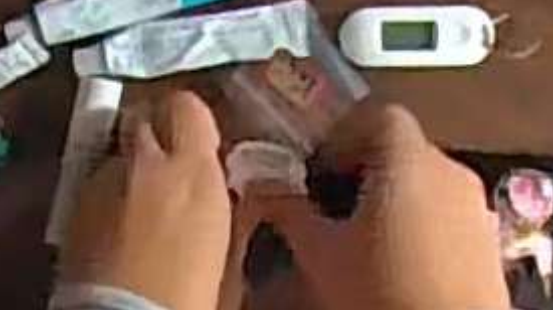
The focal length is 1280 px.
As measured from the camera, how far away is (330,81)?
53.6 cm

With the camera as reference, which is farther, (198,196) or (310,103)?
(310,103)

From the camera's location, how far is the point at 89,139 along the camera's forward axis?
0.539 m

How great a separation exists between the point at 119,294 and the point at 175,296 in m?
0.025

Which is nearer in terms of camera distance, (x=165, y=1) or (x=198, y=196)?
(x=198, y=196)

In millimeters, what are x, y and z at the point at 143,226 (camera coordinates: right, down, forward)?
(-50, 27, 480)

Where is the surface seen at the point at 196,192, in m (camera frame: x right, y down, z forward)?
(-0.031, 0.014, 0.487)

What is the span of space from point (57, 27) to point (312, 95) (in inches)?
4.41

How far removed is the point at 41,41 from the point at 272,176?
114mm

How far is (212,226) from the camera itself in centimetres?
48.4

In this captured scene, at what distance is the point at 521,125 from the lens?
1.786ft

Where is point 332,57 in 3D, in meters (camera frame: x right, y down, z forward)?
(0.024, -0.041, 0.543)

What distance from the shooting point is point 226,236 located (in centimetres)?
48.8

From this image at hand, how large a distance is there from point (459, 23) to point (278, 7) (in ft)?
0.253

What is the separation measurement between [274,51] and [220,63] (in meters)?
0.025

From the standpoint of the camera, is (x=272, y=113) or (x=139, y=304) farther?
(x=272, y=113)

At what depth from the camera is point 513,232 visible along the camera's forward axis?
0.543m

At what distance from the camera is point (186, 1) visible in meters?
0.549

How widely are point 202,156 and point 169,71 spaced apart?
6.0 centimetres

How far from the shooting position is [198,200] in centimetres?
48.6

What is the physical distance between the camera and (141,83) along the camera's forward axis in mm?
543
